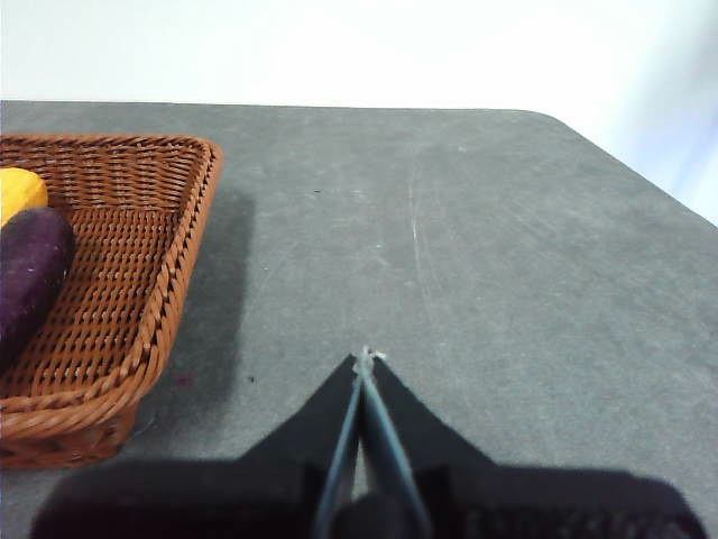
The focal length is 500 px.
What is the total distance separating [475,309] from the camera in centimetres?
35.7

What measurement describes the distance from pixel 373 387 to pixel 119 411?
0.430ft

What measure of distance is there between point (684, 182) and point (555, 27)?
0.390m

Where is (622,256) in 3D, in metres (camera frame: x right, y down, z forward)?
(0.215, -0.010, 0.431)

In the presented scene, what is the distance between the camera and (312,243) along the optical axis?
417 mm

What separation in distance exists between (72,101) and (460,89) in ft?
1.735

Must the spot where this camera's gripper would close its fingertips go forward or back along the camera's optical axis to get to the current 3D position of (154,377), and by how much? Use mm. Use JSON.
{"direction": "forward", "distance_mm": 72}

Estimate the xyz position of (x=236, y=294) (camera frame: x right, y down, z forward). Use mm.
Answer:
(-91, 19, 351)

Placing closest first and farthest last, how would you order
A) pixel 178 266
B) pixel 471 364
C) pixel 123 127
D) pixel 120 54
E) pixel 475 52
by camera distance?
1. pixel 178 266
2. pixel 471 364
3. pixel 123 127
4. pixel 120 54
5. pixel 475 52

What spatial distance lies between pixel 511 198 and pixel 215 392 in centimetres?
35.7

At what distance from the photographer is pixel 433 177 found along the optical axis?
54.4 centimetres

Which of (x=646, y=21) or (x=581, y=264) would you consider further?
(x=646, y=21)

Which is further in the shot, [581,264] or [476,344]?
[581,264]

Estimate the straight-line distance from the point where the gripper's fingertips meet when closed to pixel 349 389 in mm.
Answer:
29

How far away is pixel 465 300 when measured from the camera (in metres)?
0.365

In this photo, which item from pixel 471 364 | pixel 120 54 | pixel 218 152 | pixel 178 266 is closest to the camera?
pixel 178 266

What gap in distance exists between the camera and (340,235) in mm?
430

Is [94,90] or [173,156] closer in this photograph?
[173,156]

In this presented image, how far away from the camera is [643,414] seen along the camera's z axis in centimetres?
28.6

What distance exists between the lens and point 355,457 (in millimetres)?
114

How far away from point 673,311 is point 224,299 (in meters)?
0.321

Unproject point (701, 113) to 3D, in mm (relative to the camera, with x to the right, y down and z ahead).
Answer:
(536, -247, 814)

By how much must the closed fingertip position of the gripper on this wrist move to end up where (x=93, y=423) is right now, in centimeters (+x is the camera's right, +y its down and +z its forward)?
(-10.1, 3.2, 5.4)

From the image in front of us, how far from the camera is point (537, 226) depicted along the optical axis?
46.6 centimetres

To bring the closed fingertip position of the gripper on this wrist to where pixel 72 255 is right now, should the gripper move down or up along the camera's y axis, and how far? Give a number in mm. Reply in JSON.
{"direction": "up", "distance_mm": 34}

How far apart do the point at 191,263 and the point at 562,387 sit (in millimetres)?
225

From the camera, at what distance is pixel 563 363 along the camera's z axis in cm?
31.7
